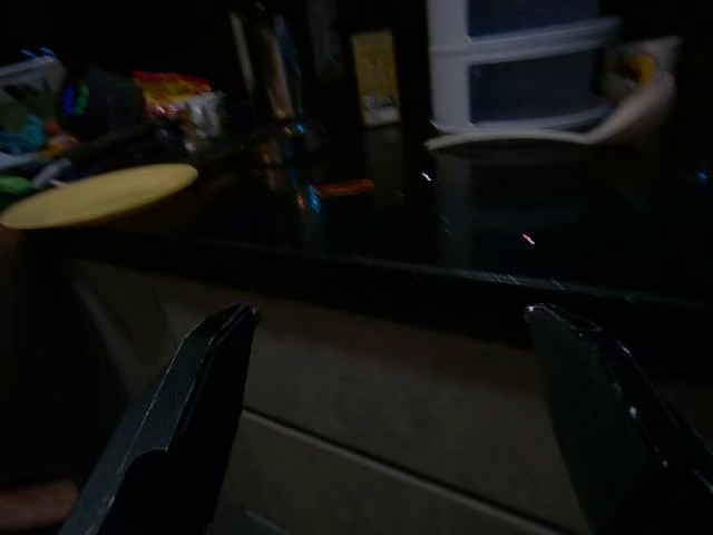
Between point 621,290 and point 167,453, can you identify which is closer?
point 167,453

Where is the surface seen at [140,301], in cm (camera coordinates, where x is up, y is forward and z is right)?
(-4.6, 54.0, -26.3)

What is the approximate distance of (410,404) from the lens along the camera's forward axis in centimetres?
38.4

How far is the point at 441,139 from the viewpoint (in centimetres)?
57.1

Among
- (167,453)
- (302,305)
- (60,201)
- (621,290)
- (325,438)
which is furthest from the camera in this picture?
(60,201)

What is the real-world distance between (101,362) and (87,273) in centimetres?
17.5

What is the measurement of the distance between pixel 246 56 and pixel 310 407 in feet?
1.709

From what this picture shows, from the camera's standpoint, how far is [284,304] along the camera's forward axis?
1.332 feet

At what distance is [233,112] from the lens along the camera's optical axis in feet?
3.003

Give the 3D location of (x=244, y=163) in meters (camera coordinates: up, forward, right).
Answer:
(0.144, 0.649, -0.166)

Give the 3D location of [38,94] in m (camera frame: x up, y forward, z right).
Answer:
(0.373, 0.990, -0.710)

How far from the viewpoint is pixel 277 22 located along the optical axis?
0.621 m

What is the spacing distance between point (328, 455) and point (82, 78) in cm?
79.4

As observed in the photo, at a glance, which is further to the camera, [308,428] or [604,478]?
[308,428]

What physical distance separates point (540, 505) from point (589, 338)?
34.9 cm

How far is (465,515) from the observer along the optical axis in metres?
0.415

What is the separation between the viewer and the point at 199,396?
0.073 meters

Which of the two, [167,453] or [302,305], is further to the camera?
[302,305]

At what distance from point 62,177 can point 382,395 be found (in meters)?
0.609

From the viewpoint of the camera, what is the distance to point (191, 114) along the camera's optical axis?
855 mm

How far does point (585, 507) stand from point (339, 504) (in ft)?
1.646

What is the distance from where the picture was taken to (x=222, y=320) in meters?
0.093

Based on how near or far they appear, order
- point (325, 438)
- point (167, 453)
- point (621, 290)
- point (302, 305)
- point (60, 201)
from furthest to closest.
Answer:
point (60, 201) > point (325, 438) > point (302, 305) > point (621, 290) > point (167, 453)
